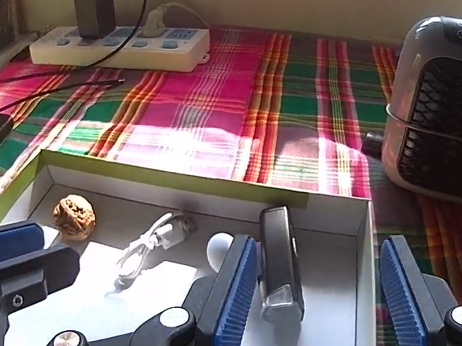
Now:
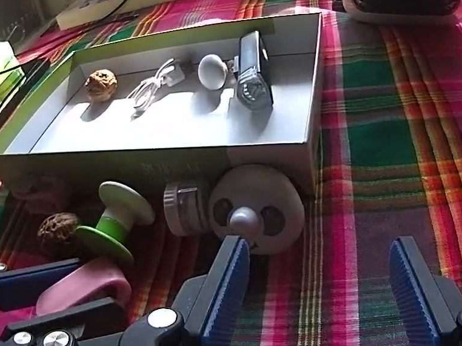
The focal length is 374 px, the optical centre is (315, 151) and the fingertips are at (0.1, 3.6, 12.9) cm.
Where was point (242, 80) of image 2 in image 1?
[274, 302]
